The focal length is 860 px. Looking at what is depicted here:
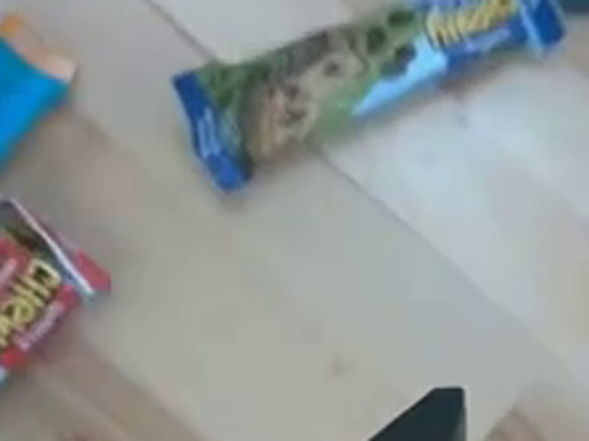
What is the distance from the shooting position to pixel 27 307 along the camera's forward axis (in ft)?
0.910

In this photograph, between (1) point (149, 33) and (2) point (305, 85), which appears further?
(1) point (149, 33)

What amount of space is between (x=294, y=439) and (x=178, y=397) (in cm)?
3.9

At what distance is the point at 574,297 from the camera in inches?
10.98

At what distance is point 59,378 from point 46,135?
0.079 m

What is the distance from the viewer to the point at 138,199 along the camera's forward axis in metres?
0.300

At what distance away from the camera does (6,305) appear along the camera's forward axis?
277 mm

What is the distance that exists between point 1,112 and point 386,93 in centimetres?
11.8

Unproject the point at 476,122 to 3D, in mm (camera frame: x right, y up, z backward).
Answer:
(63, 34, -295)

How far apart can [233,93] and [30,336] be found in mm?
96

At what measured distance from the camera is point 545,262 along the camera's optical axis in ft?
0.927

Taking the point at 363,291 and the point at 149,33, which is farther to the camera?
the point at 149,33

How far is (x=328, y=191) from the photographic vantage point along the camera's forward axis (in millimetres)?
294

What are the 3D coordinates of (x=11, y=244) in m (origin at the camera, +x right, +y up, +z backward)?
(-0.082, -0.008, -0.281)

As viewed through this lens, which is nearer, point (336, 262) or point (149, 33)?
point (336, 262)

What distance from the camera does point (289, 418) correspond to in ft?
0.917

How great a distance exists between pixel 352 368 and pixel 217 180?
0.074 meters

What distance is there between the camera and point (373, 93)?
284 millimetres

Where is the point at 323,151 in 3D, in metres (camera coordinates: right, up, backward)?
(0.011, 0.023, -0.297)

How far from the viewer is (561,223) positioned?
28.5cm

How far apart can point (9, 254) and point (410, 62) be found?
136mm
